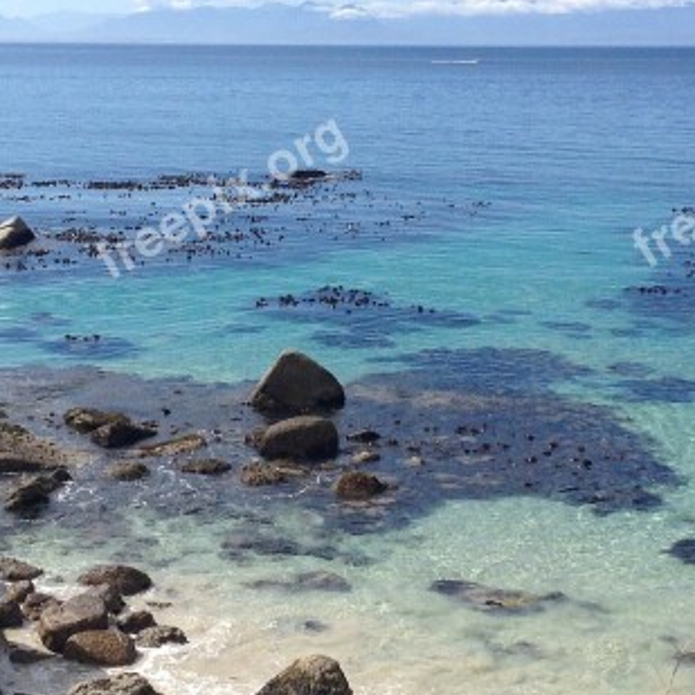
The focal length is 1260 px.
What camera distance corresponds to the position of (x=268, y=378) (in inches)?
1139

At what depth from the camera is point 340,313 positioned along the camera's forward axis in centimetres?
3903

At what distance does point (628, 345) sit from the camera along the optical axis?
118 feet

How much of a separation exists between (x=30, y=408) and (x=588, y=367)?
14.4 m

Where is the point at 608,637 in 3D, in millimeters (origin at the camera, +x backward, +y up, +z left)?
(-18707, -4166, -3747)

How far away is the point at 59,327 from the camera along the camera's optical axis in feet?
122

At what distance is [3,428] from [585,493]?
488 inches

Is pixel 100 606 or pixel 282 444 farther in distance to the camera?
pixel 282 444

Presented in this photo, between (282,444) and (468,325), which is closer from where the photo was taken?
(282,444)

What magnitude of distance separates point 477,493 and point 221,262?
78.7ft

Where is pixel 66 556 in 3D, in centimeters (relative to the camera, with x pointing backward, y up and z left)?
(-2137, -354, 477)

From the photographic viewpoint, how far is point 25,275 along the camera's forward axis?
43.8m

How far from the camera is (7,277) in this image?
4335cm

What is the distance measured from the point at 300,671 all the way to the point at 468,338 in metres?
21.0

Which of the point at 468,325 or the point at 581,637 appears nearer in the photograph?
the point at 581,637

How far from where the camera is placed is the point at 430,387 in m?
31.3

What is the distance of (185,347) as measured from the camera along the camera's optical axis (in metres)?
34.9

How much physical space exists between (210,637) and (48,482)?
6.96m

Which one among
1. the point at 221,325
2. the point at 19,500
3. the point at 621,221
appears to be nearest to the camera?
the point at 19,500

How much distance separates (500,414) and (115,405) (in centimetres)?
896

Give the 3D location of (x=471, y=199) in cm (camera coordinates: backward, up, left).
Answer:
(-6440, 760, -630)

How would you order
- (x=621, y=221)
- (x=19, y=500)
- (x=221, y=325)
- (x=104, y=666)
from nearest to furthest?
1. (x=104, y=666)
2. (x=19, y=500)
3. (x=221, y=325)
4. (x=621, y=221)

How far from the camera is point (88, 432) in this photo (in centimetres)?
2734
